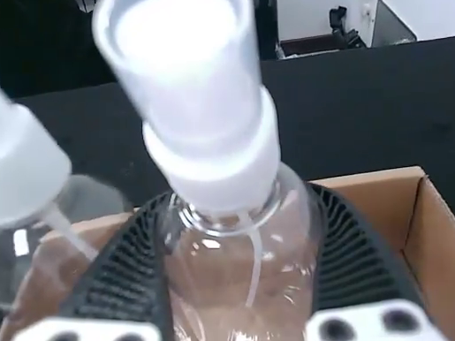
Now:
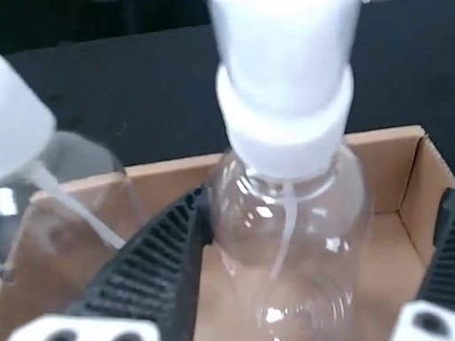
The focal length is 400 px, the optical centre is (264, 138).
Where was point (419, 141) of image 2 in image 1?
[419, 182]
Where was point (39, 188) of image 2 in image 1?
[51, 229]
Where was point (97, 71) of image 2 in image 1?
[107, 114]
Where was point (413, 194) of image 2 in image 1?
[415, 234]
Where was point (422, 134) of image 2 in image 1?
[422, 175]
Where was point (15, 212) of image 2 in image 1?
[27, 252]
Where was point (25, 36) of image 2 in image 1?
[37, 80]
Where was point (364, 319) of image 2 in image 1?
out of view
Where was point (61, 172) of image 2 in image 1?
[74, 213]
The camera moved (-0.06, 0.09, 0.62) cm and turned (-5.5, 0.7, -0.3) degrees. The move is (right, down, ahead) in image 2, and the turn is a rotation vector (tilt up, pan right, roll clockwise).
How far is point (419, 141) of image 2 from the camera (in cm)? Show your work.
In image 1: (419, 182)
Lens distortion: small
Corrected for the turn = (419, 182) rotated by (5.5, -0.7, 0.3) degrees = (412, 144)
Parallax in x = 412 - 419 = -7 px, too small to triangulate
Depth ≈ 15.8 cm
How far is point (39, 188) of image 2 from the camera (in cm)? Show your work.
In image 1: (51, 229)
Lens distortion: small
Corrected for the turn = (51, 229) rotated by (5.5, -0.7, 0.3) degrees = (48, 189)
Parallax in x = 48 - 39 = 9 px, too small to triangulate
Depth ≈ 10.1 cm
